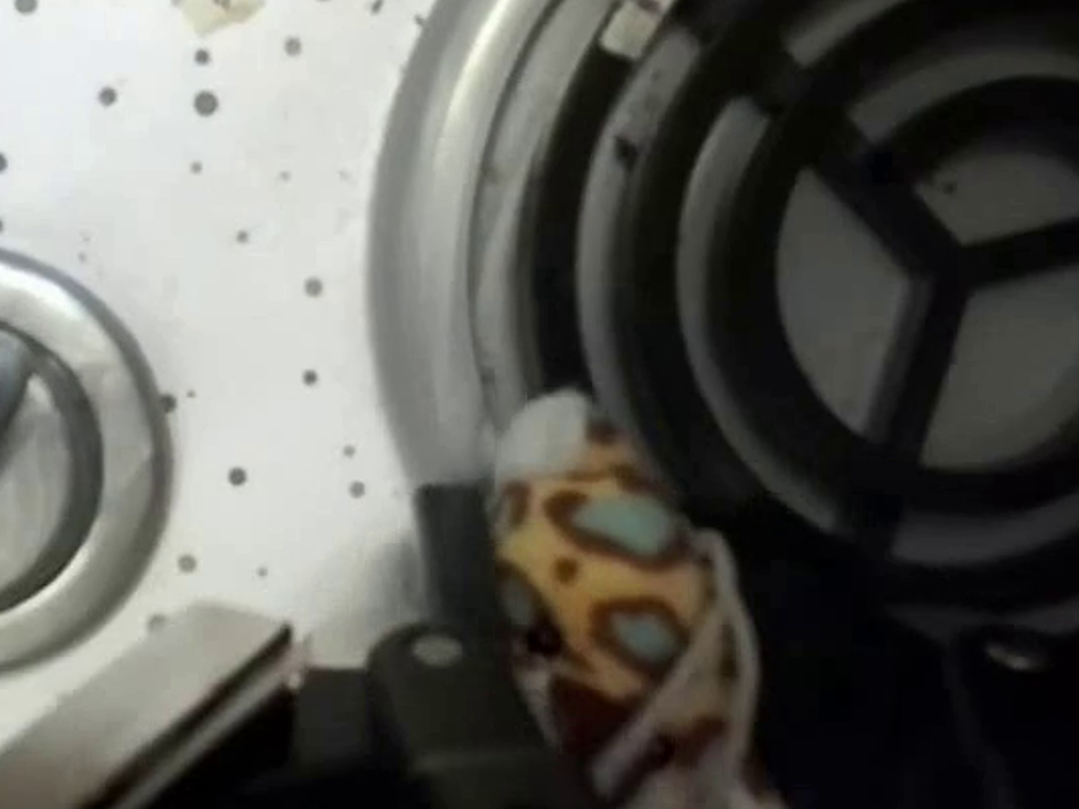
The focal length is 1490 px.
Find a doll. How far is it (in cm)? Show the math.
Position in the image: (615, 574)
Edges: (520, 678), (752, 626)
Apparent size = √((752 − 520)² + (678 − 626)²) = 238 px
Physical size ≈ 2.1 cm
Depth = focal length × physical size ÷ apparent size = 1490 × 2.1 ÷ 238 = 13.1 cm
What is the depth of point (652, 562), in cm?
14.3
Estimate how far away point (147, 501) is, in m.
0.183
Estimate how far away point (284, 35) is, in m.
0.183
